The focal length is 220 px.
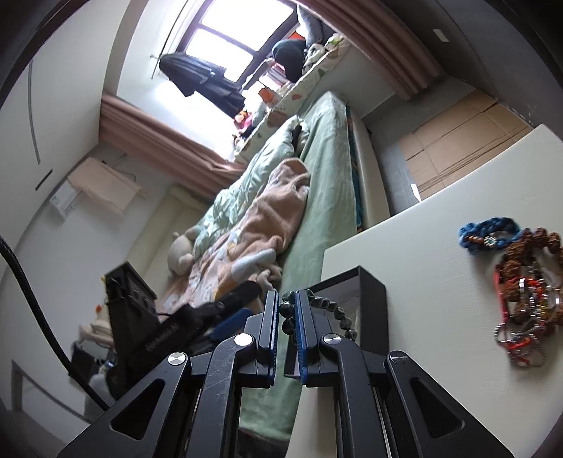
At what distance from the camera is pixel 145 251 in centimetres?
192.3

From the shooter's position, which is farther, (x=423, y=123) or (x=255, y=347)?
(x=423, y=123)

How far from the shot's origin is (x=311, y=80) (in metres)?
1.274

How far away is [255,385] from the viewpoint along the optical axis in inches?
2.66

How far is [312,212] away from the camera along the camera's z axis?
52.4cm

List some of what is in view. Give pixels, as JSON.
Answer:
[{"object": "blue braided band", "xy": [487, 231]}, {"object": "dark bead bracelet", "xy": [332, 306]}]

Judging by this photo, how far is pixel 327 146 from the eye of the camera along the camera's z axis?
70.5 cm

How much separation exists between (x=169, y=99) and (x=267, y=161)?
213.5cm

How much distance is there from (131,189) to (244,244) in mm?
2179

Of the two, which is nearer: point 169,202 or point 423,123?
point 423,123

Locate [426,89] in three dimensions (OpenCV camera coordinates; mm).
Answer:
(1017, -1100, 1010)

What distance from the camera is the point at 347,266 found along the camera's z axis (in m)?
0.325

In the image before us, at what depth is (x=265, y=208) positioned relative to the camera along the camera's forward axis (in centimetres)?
57.7

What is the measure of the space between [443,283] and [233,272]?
1.311ft

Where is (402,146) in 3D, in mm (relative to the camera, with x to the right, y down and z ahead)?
(685, -560, 1041)

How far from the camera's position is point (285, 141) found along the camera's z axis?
85.4cm

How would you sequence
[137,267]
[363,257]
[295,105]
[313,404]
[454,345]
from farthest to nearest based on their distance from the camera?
[137,267], [295,105], [363,257], [313,404], [454,345]

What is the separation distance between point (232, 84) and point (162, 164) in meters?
1.155
